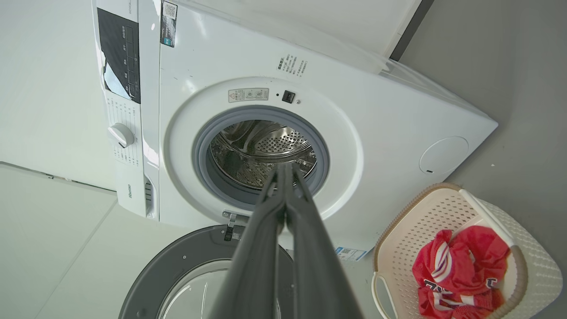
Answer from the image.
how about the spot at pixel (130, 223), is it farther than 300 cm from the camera no
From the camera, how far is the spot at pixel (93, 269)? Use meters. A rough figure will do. around 0.95 m
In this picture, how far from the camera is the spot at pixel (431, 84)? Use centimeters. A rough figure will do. around 60 cm
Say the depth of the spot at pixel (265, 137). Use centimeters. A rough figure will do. around 94 cm
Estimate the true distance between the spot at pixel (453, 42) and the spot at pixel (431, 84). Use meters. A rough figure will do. around 0.21 m
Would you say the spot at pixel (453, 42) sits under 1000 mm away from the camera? yes
